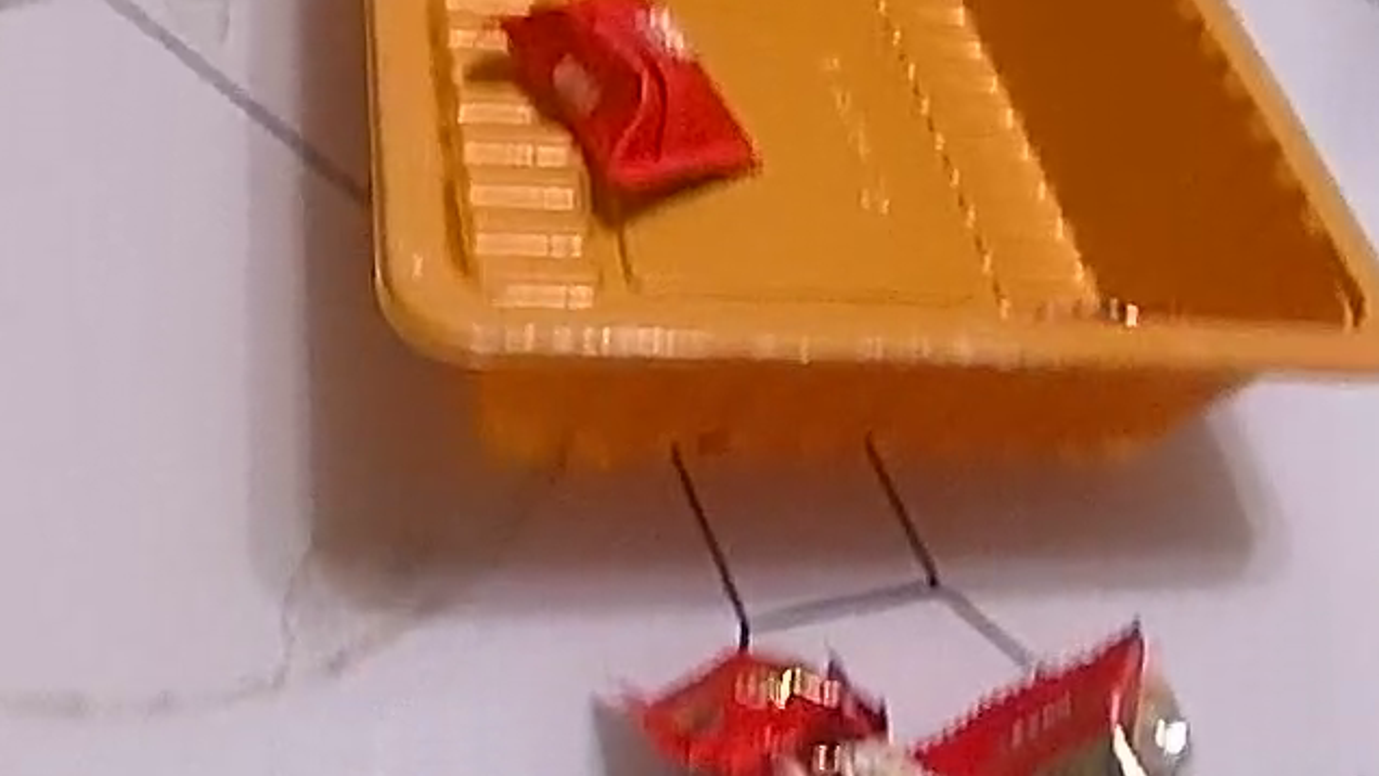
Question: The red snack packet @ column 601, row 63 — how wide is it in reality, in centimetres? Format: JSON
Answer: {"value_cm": 3.5}

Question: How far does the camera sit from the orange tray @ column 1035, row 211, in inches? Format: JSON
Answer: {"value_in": 16.2}

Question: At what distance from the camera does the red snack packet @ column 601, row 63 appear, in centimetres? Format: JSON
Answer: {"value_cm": 36.9}

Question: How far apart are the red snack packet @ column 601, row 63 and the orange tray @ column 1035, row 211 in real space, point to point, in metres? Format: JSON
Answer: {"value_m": 0.122}

